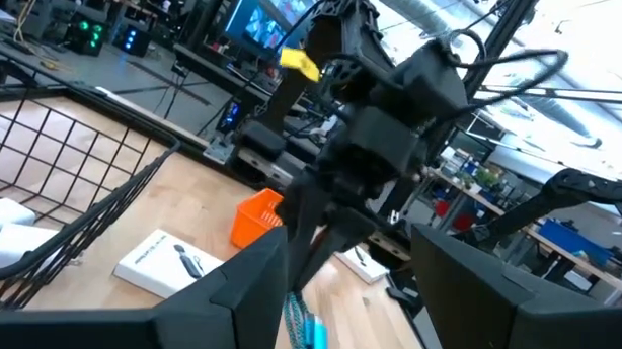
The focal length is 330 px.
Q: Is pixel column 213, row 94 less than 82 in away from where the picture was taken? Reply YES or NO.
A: NO
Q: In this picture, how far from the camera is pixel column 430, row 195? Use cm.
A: It's roughly 479 cm from the lens.
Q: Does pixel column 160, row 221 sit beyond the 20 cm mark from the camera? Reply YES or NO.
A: YES
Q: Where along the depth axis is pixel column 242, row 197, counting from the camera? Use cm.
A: 65 cm.
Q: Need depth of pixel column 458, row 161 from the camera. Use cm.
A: 456 cm, roughly.
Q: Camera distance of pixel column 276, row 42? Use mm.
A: It's about 1563 mm away.
